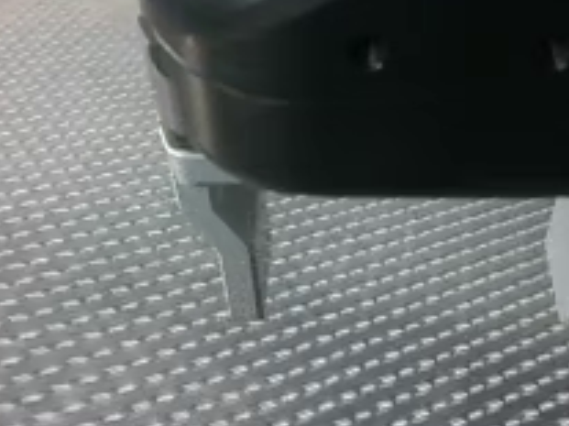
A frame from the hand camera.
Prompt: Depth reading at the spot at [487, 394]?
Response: The estimated depth of the spot at [487, 394] from the camera is 45.2 cm.

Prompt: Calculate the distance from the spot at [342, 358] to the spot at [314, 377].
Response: A string stretched from the spot at [342, 358] to the spot at [314, 377] would measure 2.3 cm.

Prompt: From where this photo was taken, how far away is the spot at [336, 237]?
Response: From the lens, the spot at [336, 237] is about 55.9 cm away.

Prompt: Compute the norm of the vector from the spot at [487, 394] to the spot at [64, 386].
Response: In the real scene, the spot at [487, 394] and the spot at [64, 386] are separated by 22.4 cm, point to point.

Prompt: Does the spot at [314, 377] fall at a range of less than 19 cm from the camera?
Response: No.

